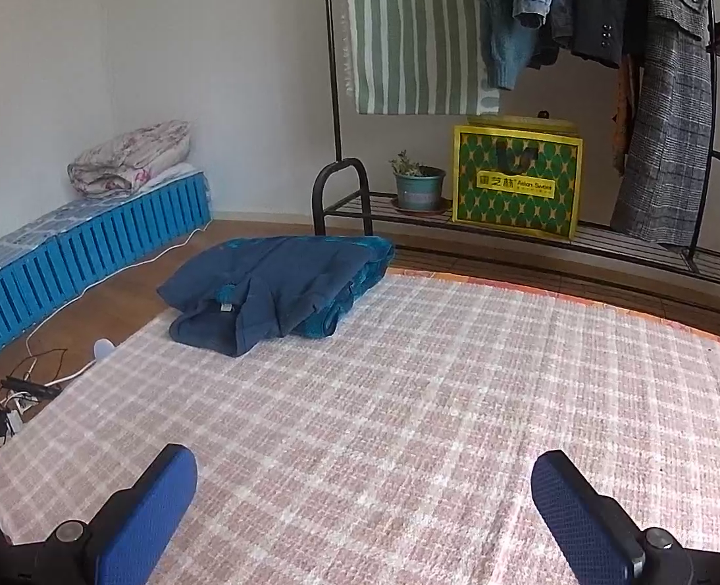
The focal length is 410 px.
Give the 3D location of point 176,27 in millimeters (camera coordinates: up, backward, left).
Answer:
(1451, -1682, 980)

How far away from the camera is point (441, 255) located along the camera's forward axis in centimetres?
140.8

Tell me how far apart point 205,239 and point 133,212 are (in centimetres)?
40.0

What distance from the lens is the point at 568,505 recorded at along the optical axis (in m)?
0.077

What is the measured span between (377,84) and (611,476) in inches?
43.94

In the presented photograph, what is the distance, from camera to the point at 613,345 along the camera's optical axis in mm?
425

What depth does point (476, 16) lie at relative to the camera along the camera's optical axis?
84.6 centimetres

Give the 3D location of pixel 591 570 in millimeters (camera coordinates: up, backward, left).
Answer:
(-58, -60, -50)

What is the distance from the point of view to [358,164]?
138.3 centimetres

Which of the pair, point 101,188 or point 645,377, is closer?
point 645,377

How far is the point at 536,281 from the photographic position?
118.9cm

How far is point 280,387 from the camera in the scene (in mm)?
425

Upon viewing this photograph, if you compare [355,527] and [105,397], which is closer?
[355,527]

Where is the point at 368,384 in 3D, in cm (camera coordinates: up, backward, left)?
(-9.6, -41.5, -0.9)

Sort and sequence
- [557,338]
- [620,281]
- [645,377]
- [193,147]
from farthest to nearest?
[193,147] > [620,281] > [557,338] > [645,377]

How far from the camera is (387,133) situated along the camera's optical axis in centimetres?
145.7

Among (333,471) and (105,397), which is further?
(105,397)

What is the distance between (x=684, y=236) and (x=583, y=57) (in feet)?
1.590

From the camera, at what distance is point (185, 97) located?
1872 millimetres

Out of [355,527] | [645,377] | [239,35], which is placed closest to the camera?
[355,527]

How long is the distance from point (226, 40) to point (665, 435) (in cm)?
212.2

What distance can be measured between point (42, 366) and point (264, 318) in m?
1.129

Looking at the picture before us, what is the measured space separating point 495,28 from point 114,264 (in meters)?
1.811
